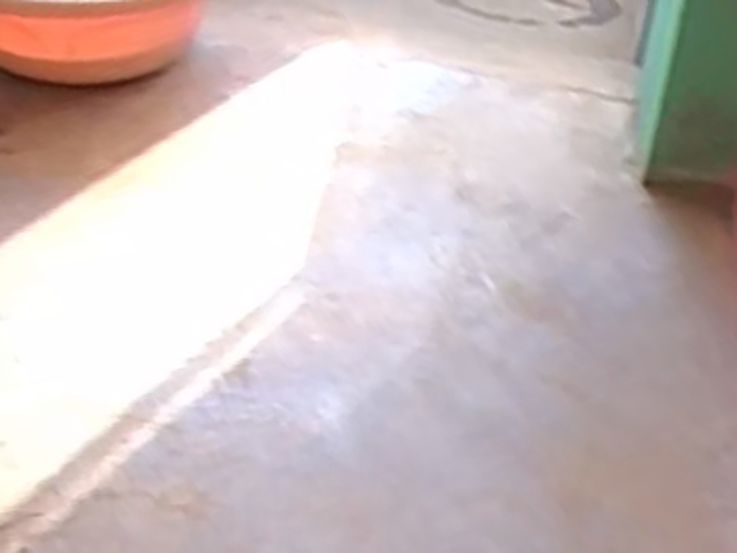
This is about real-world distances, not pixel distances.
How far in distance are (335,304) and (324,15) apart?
943 millimetres

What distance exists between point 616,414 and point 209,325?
47.5cm

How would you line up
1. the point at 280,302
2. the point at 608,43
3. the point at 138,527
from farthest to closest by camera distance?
the point at 608,43
the point at 280,302
the point at 138,527

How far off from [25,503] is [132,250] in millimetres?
452

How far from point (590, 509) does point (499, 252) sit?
17.71 inches

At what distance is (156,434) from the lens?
121.3 centimetres

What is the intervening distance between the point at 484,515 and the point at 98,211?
658mm

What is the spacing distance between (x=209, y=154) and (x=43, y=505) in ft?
2.114

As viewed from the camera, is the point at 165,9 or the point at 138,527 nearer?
the point at 138,527

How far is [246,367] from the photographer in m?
1.299

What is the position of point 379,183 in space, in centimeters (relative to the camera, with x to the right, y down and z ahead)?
(1.5, -12.2, 159.5)

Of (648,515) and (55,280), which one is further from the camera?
(55,280)

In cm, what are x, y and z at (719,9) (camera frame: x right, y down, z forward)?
(44.3, -33.7, 153.1)

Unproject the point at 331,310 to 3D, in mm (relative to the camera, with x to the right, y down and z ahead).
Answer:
(-43, 39, 1393)

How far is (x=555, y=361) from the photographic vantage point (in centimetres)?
134.5

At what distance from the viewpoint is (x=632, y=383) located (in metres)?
1.344

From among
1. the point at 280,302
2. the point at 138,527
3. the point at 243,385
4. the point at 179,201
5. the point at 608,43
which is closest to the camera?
the point at 138,527

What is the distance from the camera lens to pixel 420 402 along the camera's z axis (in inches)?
50.58

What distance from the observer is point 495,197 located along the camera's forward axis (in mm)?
1607

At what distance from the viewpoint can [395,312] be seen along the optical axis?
54.92 inches

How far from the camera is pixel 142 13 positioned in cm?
165.9

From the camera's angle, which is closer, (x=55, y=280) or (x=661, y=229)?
(x=55, y=280)

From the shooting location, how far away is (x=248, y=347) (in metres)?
1.334
